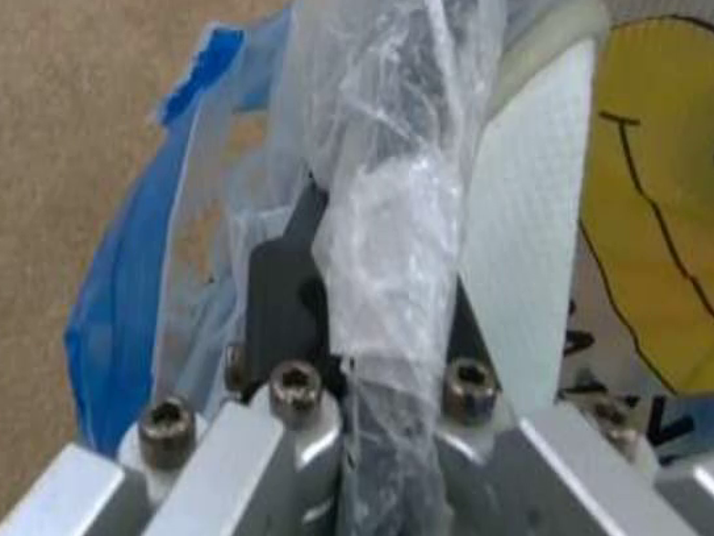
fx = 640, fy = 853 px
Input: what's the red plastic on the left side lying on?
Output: the plastic there is blue, not red, and it's on a tan surface
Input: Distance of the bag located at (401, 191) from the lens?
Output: Its depth is about 10cm.
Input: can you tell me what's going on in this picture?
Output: it's a close-up looking past metal gripper parts with bolts at a bunch of crinkled clear plastic. there's some blue plastic on the left, a pale textured piece beside the clear plastic, and a yellow printed design with black lines on the right. a tan surface shows in the upper left.
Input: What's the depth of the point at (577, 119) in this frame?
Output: 17cm from the camera.
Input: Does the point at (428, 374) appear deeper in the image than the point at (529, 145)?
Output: No
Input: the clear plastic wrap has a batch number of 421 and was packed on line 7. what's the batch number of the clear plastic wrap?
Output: 421
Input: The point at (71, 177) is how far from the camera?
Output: Estimated at 45cm.
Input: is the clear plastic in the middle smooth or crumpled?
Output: crumpled and wrinkly
